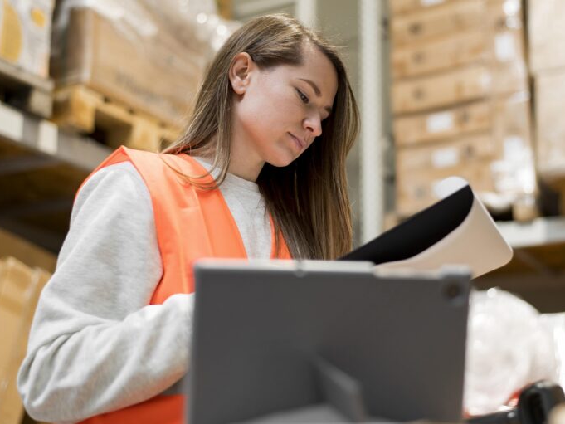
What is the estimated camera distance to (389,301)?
36.3 inches

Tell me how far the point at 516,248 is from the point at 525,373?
1210 millimetres

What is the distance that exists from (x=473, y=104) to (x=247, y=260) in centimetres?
307

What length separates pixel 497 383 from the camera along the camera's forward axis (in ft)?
10.8

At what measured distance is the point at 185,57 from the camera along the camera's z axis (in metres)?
4.00

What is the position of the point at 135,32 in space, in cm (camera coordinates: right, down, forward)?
(-69, -85, 364)

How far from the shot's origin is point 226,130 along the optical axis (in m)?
1.83

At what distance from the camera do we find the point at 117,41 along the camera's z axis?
3.51 meters

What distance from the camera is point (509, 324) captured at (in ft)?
11.2

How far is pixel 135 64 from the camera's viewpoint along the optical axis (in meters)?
3.65

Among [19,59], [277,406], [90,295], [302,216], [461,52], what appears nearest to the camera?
[277,406]

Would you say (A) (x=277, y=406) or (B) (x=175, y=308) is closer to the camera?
(A) (x=277, y=406)

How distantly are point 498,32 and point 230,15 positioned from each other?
6.97 feet

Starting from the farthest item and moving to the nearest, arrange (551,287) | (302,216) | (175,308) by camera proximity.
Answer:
(551,287)
(302,216)
(175,308)

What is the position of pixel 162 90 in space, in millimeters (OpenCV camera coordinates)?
(-601, -610, 3858)

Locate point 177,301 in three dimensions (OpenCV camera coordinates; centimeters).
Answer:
(-16, 13, 115)

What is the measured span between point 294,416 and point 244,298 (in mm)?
155

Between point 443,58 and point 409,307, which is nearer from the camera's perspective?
point 409,307

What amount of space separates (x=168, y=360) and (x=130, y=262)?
303mm

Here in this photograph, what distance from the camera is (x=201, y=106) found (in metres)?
1.91

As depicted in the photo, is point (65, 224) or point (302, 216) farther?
point (65, 224)

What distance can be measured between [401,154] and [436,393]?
145 inches

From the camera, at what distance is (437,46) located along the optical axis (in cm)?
450
